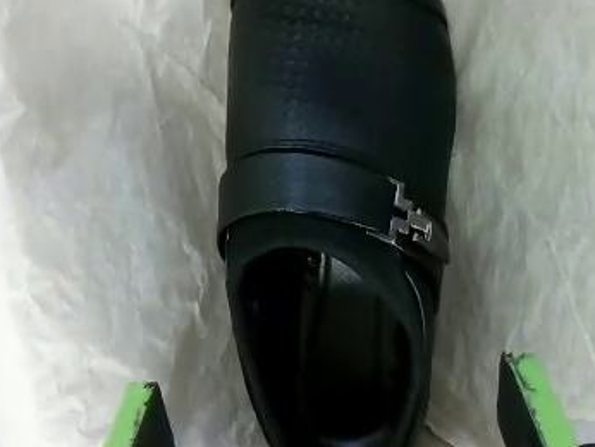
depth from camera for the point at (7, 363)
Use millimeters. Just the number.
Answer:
180
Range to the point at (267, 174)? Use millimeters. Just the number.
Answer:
159
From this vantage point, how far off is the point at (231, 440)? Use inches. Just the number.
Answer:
8.3
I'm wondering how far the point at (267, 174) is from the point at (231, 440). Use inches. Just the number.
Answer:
4.1
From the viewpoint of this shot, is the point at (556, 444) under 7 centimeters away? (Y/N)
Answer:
N
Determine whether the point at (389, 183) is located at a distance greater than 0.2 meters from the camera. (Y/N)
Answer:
N
